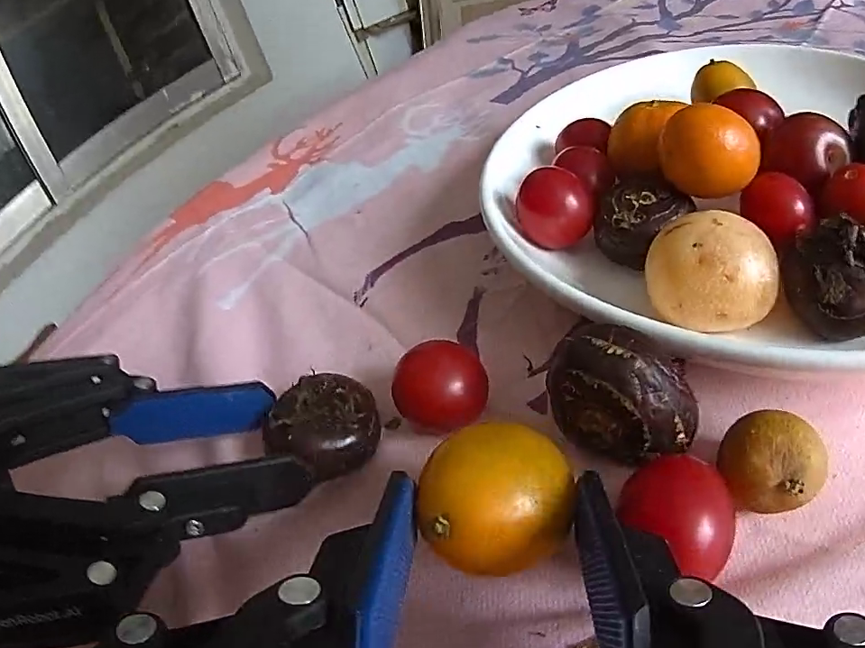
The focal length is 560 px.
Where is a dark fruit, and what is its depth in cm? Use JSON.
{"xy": [621, 402], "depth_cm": 13.1}
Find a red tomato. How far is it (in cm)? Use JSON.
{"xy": [676, 496], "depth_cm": 11.4}
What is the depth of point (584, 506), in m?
0.11
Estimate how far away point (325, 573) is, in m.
0.09
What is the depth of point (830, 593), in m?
0.11
